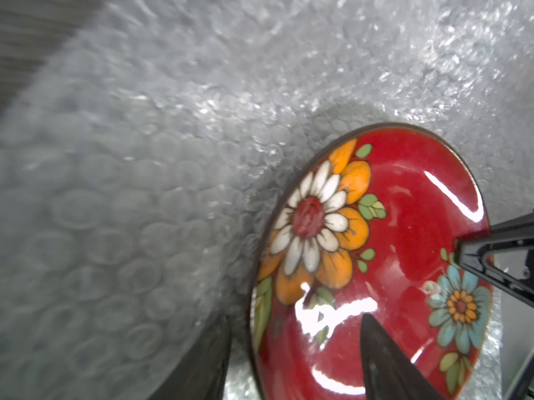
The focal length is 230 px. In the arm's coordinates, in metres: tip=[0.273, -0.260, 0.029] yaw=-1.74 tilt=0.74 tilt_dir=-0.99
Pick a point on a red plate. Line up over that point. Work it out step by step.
Red plate: at (381, 203)
Going straight down, the gripper lands at: (283, 328)
Gap right in the picture ≈ 0.065 m
Gap up in the picture ≈ 0.049 m
Picture right, in the arm's axes = (cos(yaw), sin(yaw)) = (cos(-1.74), sin(-1.74)) = (-0.168, -0.986)
Picture up, in the arm's axes = (-sin(yaw), cos(yaw)) = (0.986, -0.168)
Move = gap right · picture right + gap up · picture up = 0.065 · (-0.168, -0.986) + 0.049 · (0.986, -0.168) = (0.037, -0.072) m
Target = tip + move = (0.273, -0.260) + (0.037, -0.072) = (0.310, -0.332) m
Length of the move = √(0.037² + (-0.072)²) = 0.081 m
Lined up before moving (within 0.02 m)? 0.081 ≥ 0.02, so no
